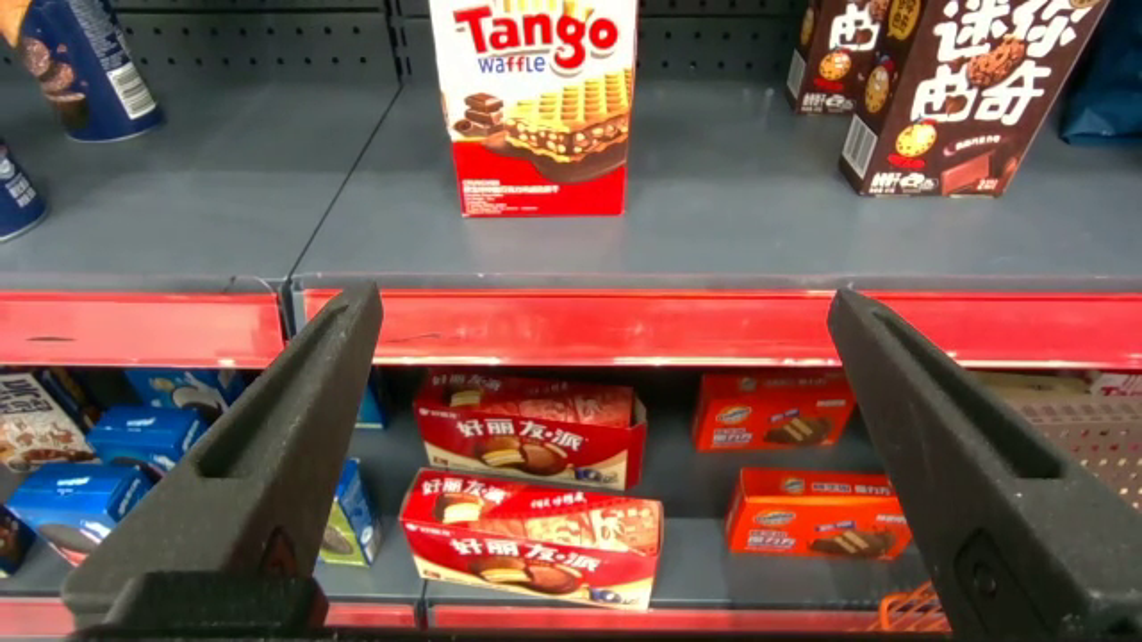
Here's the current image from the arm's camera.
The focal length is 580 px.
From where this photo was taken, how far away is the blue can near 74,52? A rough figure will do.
39 centimetres
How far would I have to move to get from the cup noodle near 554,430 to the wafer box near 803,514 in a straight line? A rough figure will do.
26 centimetres
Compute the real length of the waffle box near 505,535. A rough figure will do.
23 centimetres
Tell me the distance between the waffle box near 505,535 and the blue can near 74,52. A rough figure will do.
48 centimetres
